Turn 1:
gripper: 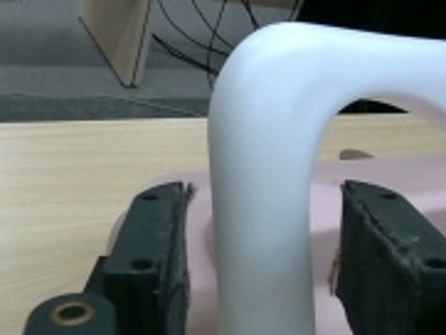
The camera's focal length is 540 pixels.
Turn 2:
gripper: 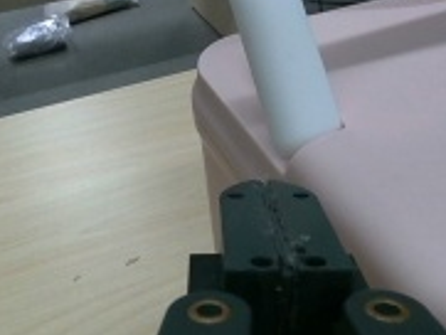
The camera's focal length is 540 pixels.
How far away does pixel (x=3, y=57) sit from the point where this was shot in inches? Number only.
79.6
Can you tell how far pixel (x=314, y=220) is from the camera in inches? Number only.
3.7
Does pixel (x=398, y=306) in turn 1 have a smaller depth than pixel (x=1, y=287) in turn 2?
Yes
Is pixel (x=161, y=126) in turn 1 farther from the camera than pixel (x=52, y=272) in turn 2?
Yes
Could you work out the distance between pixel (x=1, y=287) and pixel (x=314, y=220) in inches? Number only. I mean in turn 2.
10.3
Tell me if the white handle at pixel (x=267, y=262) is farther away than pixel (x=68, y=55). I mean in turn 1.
No
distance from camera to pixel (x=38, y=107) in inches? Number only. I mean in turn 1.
61.7
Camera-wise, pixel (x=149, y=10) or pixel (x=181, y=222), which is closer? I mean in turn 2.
pixel (x=181, y=222)
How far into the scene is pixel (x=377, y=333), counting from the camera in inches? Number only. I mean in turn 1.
3.3
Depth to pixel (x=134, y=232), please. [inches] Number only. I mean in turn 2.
13.2
